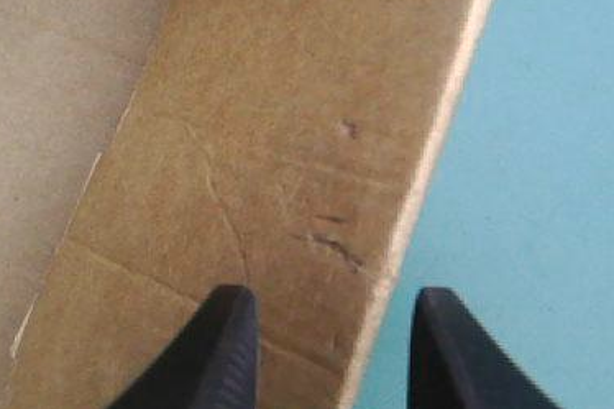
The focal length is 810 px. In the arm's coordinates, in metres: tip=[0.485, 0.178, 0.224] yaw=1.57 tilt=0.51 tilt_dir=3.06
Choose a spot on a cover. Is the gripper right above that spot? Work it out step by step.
Cover: pixel (294, 128)
Where the gripper would land: (333, 343)
Gap right in the image ≈ -0.007 m
Gap up in the image ≈ 0.037 m
Image right, in the arm's axes = (cos(yaw), sin(yaw)) = (cos(1.57), sin(1.57)) = (0.001, 1.000)
Image up, in the arm's axes = (-sin(yaw), cos(yaw)) = (-1.000, 0.001)
Move = gap right · image right + gap up · image up = -0.007 · (0.001, 1.000) + 0.037 · (-1.000, 0.001) = (-0.037, -0.007) m
Goal = tip + move = (0.485, 0.178) + (-0.037, -0.007) = (0.448, 0.171) m
Distance to move = √((-0.037)² + (-0.007)²) = 0.038 m
Lined up (within 0.02 m)? 0.038 ≥ 0.02, so no
